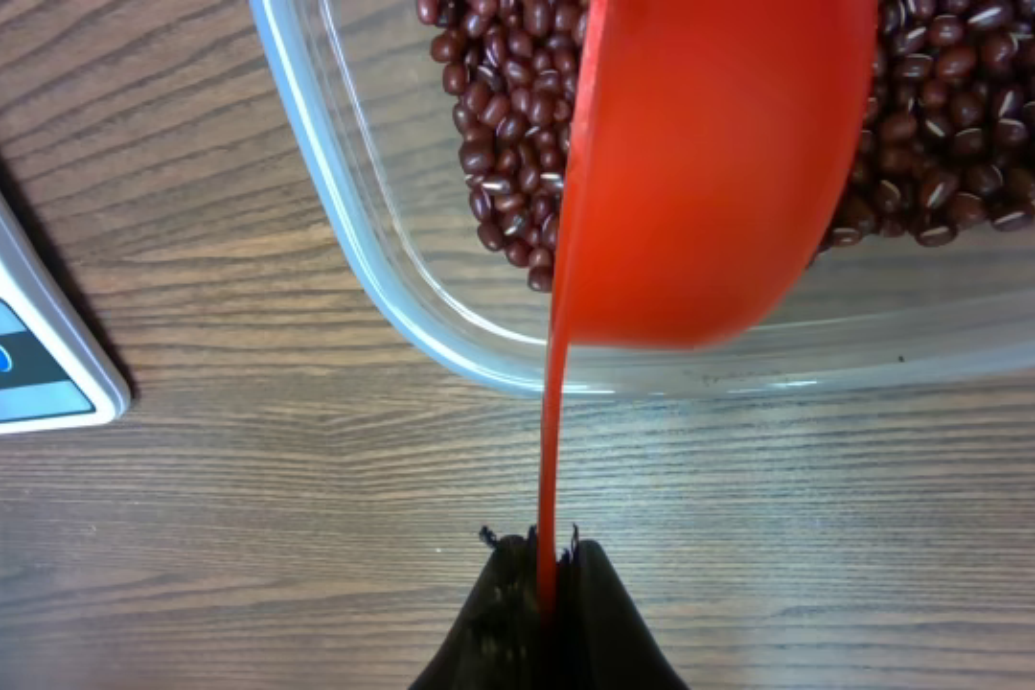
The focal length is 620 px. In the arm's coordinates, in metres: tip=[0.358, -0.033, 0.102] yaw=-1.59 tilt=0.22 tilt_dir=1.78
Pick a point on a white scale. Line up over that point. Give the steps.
White scale: at (41, 382)
Where the gripper would land: (644, 296)
Offset right in the picture ≈ -0.237 m
Offset up in the picture ≈ -0.055 m
Picture right, in the arm's axes = (cos(yaw), sin(yaw)) = (cos(-1.59), sin(-1.59)) = (-0.019, -1.000)
Picture up, in the arm's axes = (-sin(yaw), cos(yaw)) = (1.000, -0.019)
Move = offset right × picture right + offset up × picture up = -0.237 × (-0.019, -1.000) + (-0.055) × (1.000, -0.019) = (-0.050, 0.238) m
Goal = tip + move = (0.358, -0.033) + (-0.050, 0.238) = (0.308, 0.205) m
Length of the move = √((-0.050)² + 0.238²) = 0.243 m
Already lined up (within 0.02 m)? 0.243 ≥ 0.02, so no
